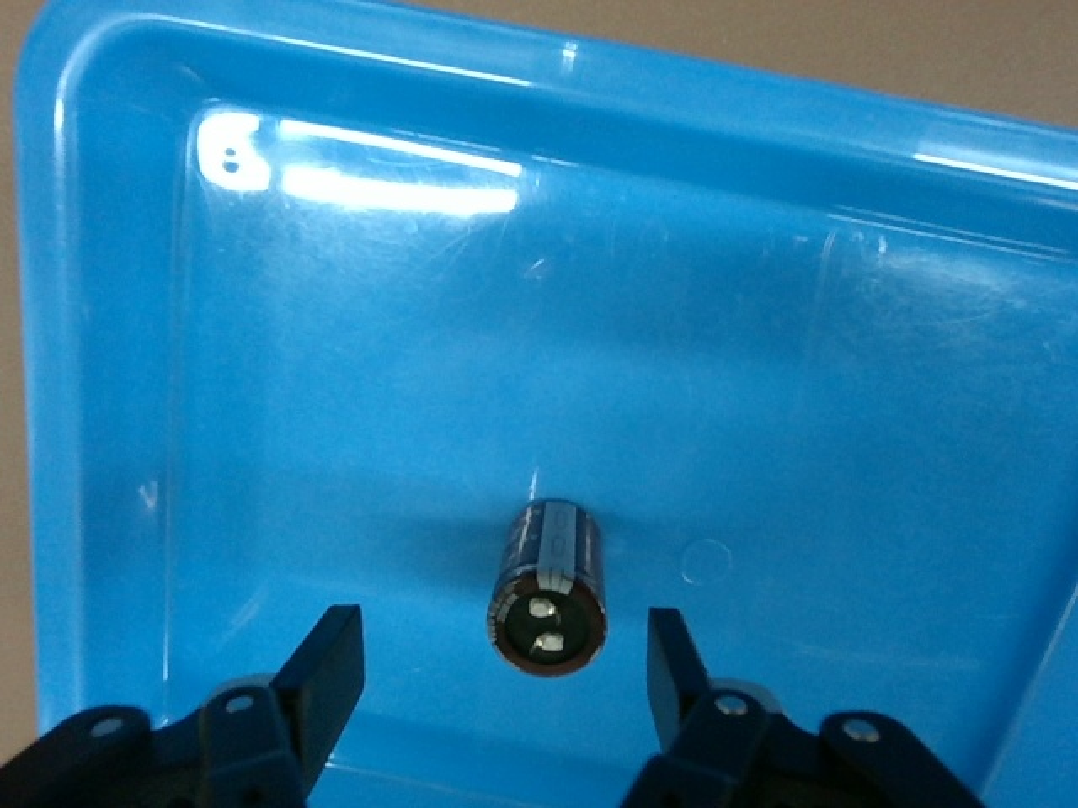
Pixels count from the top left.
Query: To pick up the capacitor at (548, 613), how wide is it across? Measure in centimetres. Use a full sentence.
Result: The capacitor at (548, 613) is roughly 2.7 centimetres across.
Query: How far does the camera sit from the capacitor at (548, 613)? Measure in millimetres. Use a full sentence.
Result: Looking through the camera, the capacitor at (548, 613) is about 163 millimetres away.
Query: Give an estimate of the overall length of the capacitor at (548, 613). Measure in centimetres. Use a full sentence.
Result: Taking its longest dimension, the capacitor at (548, 613) measures about 5.1 centimetres.
